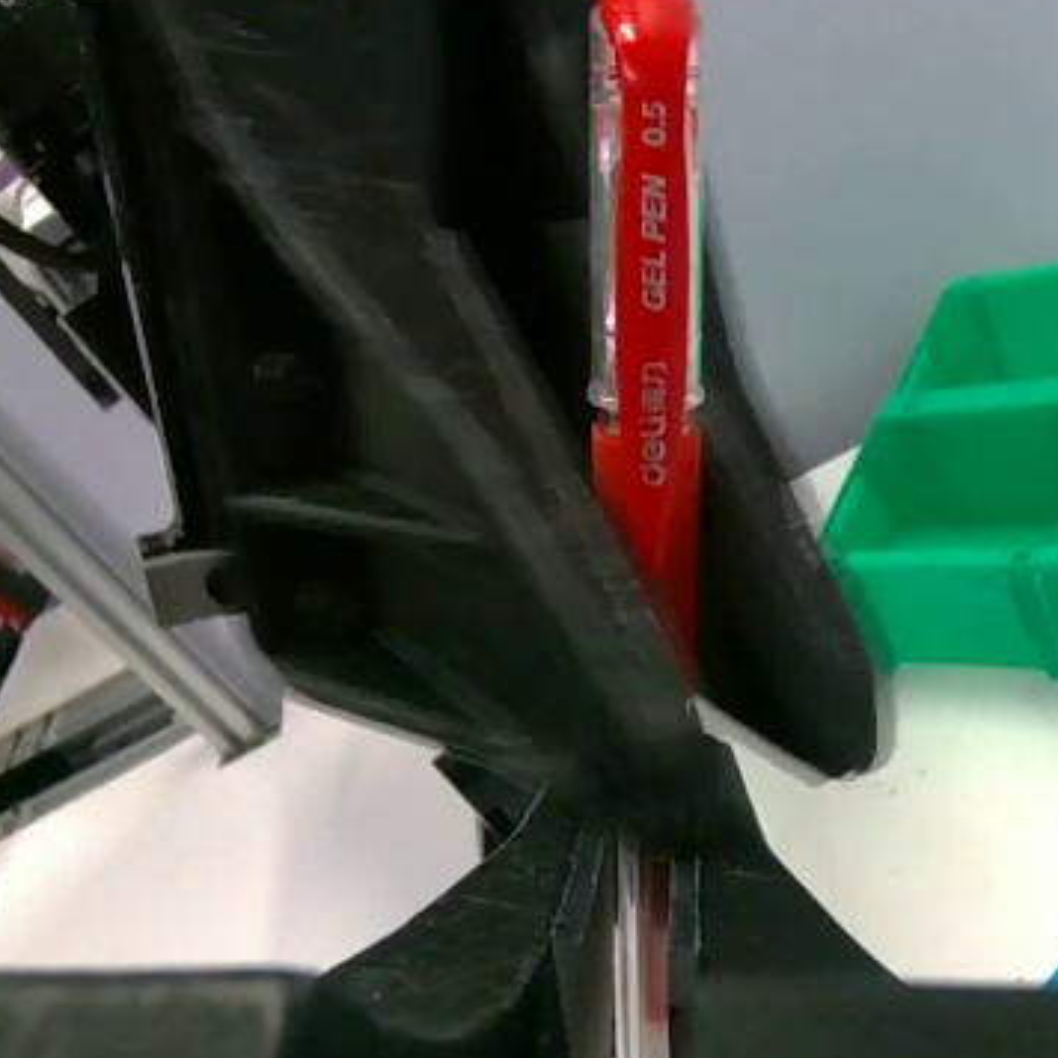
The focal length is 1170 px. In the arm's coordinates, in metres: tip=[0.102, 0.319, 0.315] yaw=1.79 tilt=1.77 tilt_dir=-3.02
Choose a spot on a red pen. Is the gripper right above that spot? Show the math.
Red pen: pixel (646, 31)
Where the gripper would land: (654, 768)
Error right in the image ~ 0.039 m
Error up in the image ~ -0.009 m (as if seen from straight overhead; perspective puts the point's pixel above the landing spot)
Image right, in the arm's axes = (cos(yaw), sin(yaw)) = (cos(1.79), sin(1.79)) = (-0.217, 0.976)
Image up, in the arm's axes = (-sin(yaw), cos(yaw)) = (-0.976, -0.217)
Move = error right * image right + error up * image up = 0.039 * (-0.217, 0.976) + (-0.009) * (-0.976, -0.217) = (0.000, 0.040) m
Goal = tip + move = (0.102, 0.319) + (0.000, 0.040) = (0.102, 0.359) m
Distance to move = sqrt(0.000**2 + 0.040**2) = 0.040 m
Lined up (within 0.02 m)? 0.040 >= 0.02, so no
